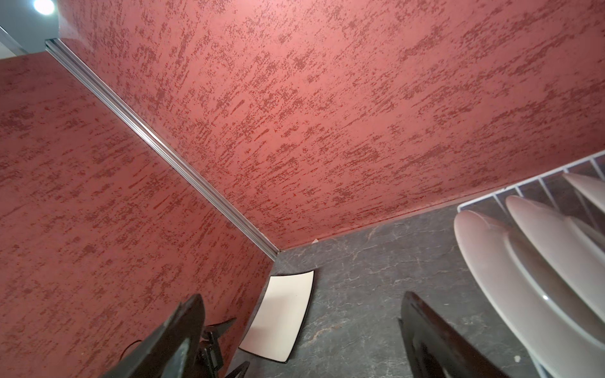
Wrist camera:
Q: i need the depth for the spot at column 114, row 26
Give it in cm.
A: 51 cm.
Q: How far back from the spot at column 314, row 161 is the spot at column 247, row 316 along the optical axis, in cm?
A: 20 cm.
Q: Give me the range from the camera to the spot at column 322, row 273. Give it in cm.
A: 63 cm.
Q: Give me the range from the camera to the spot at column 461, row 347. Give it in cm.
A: 6 cm.
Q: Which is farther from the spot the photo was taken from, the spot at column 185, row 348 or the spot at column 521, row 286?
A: The spot at column 521, row 286.
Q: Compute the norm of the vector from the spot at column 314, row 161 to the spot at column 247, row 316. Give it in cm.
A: 58 cm.
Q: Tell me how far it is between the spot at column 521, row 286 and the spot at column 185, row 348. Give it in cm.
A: 27 cm.
